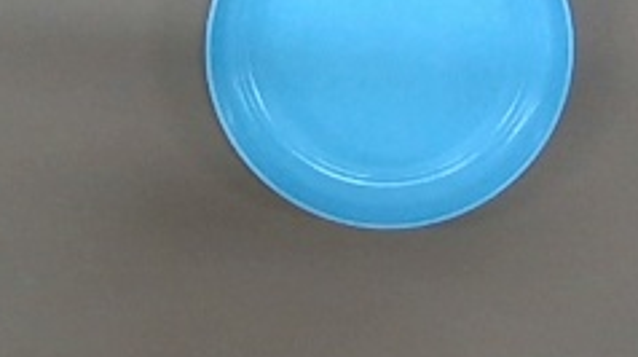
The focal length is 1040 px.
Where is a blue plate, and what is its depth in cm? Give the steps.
Location: (387, 49)
Edge pixels: (205, 49), (575, 49)
Apparent size = 575 − 205 = 370 px
Actual size ≈ 19.8 cm
Distance = focal length × actual size ÷ apparent size = 1040 × 19.8 ÷ 370 = 55.7 cm
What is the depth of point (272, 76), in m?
0.574
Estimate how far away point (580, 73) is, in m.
0.583
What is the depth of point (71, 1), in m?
0.574
